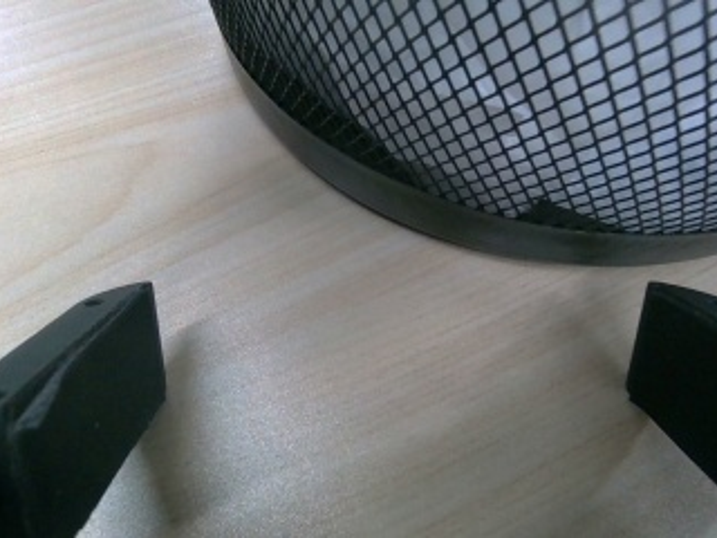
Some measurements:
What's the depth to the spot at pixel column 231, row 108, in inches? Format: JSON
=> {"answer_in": 5.3}
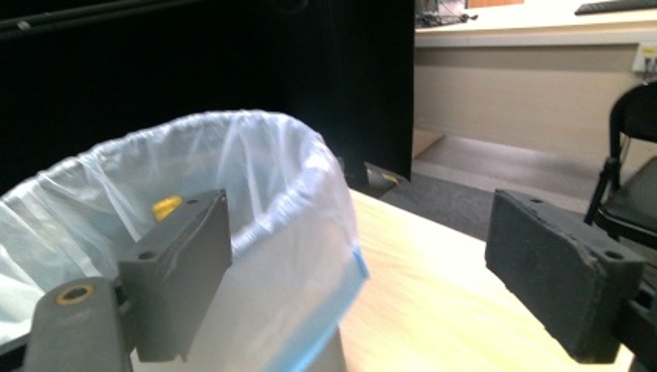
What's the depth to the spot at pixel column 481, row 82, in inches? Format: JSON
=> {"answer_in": 59.5}
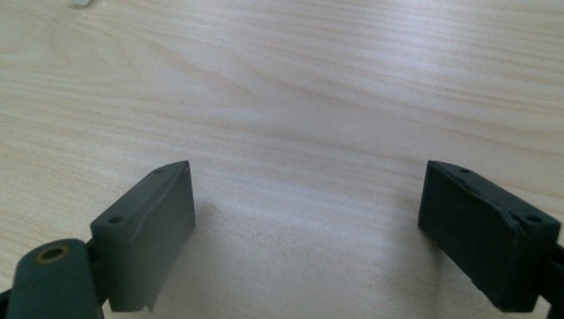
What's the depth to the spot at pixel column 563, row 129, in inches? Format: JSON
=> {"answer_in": 4.9}
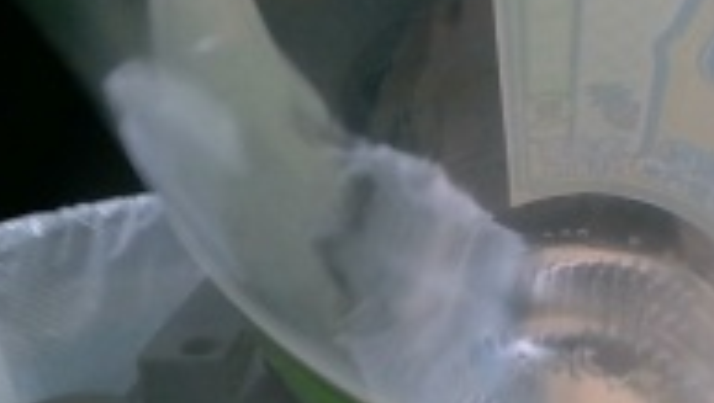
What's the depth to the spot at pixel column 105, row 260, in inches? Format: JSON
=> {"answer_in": 14.5}
